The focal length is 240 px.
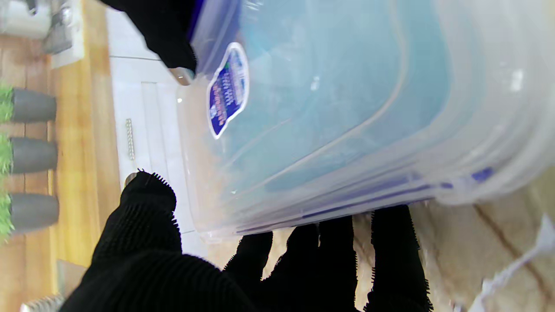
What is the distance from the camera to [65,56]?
40.8cm

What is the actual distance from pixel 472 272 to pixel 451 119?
0.218 ft

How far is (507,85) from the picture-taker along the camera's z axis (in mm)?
88

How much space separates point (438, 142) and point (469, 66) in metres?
0.032

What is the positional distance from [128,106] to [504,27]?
0.503m

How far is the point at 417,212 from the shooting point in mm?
119

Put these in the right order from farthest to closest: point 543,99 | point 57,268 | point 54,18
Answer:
point 54,18 > point 57,268 > point 543,99

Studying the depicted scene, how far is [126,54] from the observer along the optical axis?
0.462m

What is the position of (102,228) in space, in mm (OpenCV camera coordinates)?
(-257, 98, 360)

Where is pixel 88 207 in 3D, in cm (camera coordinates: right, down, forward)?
(-27.8, 6.6, 35.8)

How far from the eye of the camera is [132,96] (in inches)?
17.63

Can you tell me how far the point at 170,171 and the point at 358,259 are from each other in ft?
1.247

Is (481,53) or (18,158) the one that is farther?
(18,158)

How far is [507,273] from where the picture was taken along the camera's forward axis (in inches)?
3.61

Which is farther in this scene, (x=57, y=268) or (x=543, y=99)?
(x=57, y=268)

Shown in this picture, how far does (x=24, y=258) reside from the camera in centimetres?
29.7

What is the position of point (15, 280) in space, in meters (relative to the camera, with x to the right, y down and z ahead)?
(-0.317, 0.144, 0.285)

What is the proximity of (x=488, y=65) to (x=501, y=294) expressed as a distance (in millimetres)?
91

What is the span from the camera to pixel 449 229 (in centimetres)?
10.8

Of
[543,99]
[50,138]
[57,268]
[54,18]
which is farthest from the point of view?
[54,18]

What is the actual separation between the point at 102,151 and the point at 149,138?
0.077 meters

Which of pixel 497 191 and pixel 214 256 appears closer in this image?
pixel 497 191

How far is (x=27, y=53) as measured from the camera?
376 millimetres
